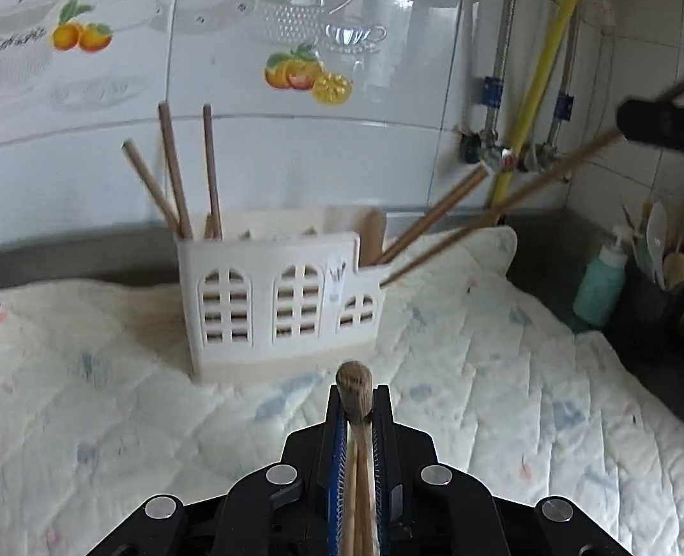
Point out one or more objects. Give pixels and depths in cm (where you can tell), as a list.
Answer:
- teal bottle (601, 287): 50.2 cm
- quilted cloth (103, 396): 30.2 cm
- yellow hose (550, 57): 41.0 cm
- long chopstick (520, 193)
- white utensil holder (281, 300): 32.6 cm

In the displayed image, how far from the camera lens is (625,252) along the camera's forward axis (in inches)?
18.97

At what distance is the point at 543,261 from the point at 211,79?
0.61 m

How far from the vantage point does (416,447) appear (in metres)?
0.09

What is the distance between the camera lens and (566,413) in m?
0.34

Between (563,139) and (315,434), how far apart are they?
64.7cm

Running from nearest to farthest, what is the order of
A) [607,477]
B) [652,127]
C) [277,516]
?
[277,516], [652,127], [607,477]

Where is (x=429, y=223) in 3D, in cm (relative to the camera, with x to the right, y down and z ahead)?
(7.6, -4.8, 33.8)

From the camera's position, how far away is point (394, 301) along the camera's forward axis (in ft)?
1.66

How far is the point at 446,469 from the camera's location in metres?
0.08

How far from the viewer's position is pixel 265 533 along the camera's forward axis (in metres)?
0.06

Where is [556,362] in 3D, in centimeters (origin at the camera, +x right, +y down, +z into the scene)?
(25.7, 9.9, 41.4)

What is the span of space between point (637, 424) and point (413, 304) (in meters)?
0.32

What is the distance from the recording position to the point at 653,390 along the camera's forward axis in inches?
14.99

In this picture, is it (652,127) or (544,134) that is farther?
(544,134)

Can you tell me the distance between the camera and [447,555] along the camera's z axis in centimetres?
6.0

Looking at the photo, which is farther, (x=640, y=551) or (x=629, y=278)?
(x=629, y=278)

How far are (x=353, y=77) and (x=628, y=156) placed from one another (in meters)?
0.47
